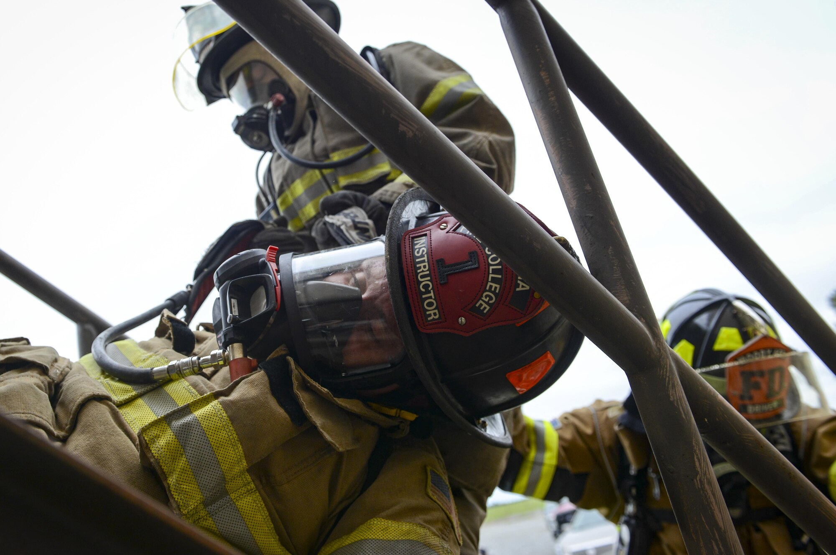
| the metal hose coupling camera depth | 71 centimetres. |
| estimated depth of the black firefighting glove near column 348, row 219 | 95 centimetres. |
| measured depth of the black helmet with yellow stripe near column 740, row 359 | 138 centimetres. |
